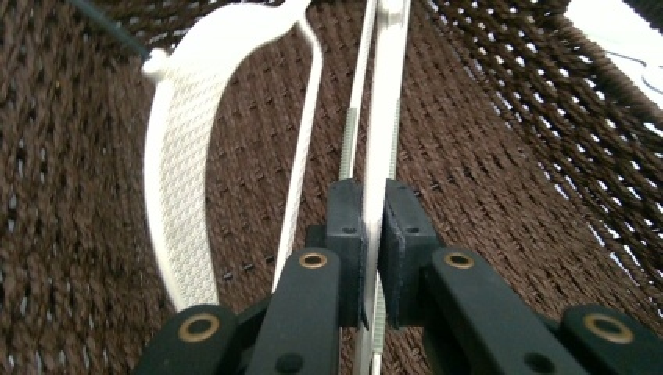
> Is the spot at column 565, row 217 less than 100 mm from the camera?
no
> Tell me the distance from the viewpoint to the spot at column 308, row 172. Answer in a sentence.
In this image, the depth of the spot at column 308, row 172 is roughly 213 mm.
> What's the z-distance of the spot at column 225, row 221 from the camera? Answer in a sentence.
The z-distance from the camera to the spot at column 225, row 221 is 199 mm.
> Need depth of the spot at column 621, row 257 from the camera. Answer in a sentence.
In camera coordinates, the spot at column 621, row 257 has a depth of 189 mm.
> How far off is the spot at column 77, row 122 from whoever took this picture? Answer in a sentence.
The camera depth at the spot at column 77, row 122 is 176 mm.
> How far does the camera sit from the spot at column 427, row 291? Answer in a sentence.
The depth of the spot at column 427, row 291 is 74 mm.
